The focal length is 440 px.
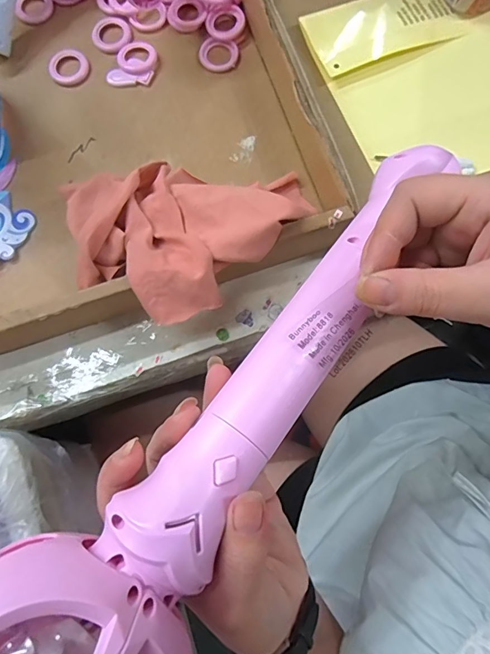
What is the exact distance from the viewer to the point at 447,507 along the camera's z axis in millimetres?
288

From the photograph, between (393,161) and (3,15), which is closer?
(393,161)

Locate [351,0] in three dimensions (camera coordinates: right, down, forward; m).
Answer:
(0.105, -0.319, 0.435)

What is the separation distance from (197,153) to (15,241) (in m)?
0.180

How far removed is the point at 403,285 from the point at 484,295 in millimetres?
31

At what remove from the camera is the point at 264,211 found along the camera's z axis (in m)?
0.326

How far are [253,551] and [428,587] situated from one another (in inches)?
4.77

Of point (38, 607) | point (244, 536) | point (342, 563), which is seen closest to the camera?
point (38, 607)

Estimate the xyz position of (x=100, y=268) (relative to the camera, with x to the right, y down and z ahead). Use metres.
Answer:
(-0.117, -0.047, 0.358)

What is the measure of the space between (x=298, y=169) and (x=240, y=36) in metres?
0.149

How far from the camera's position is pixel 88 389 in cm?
37.0

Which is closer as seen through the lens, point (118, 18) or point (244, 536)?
point (244, 536)

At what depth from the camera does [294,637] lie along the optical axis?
0.752 feet

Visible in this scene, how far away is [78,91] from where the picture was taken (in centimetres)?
42.4

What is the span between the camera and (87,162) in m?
0.405

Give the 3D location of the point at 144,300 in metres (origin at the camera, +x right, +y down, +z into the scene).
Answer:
(-0.074, -0.020, 0.328)

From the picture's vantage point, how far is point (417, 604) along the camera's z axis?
0.768ft

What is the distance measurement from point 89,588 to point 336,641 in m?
0.191

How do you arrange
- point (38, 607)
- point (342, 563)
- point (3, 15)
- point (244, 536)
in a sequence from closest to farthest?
point (38, 607)
point (244, 536)
point (342, 563)
point (3, 15)

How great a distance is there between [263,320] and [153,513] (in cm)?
22.9

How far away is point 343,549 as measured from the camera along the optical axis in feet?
1.205

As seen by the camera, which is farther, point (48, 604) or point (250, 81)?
point (250, 81)

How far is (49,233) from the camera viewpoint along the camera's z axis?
0.392 m
